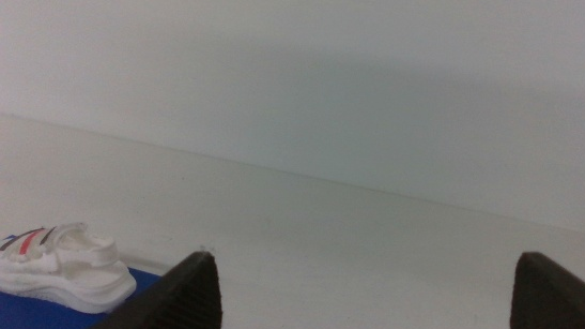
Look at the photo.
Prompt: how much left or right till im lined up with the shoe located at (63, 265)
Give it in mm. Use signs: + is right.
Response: -226

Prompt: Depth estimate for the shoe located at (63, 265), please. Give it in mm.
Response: 380

